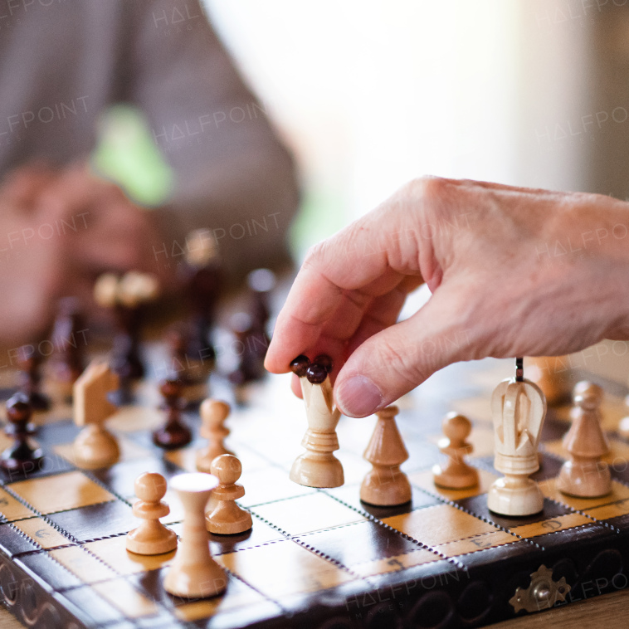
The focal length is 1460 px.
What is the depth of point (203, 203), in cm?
155.0
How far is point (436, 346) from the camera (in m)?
0.712
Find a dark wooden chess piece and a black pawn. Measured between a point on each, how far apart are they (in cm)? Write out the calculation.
Dark wooden chess piece: pixel (68, 342), depth ≈ 106.2 cm
Black pawn: pixel (20, 436), depth ≈ 85.0 cm
Gap across the image ≈ 5.2 cm
Depth gap = 106.2 − 85.0 = 21.2 cm
Straight-line distance = √(gap across the image² + depth gap²) = √(5.2² + 21.2²) = 21.8 cm
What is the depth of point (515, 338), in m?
0.706
